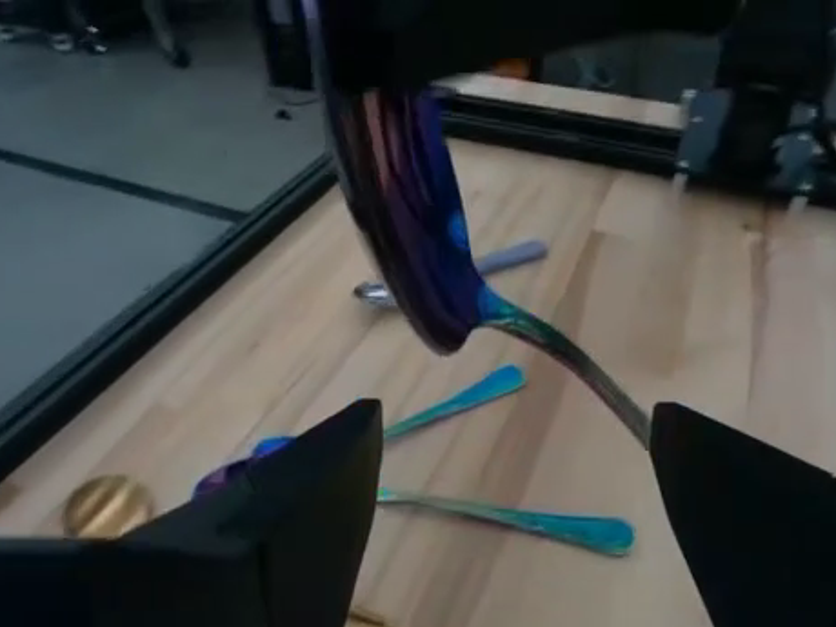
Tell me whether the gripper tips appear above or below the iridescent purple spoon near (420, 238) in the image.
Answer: Below
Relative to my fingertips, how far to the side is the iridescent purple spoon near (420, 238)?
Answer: Left 19mm
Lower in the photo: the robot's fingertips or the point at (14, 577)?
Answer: The point at (14, 577)
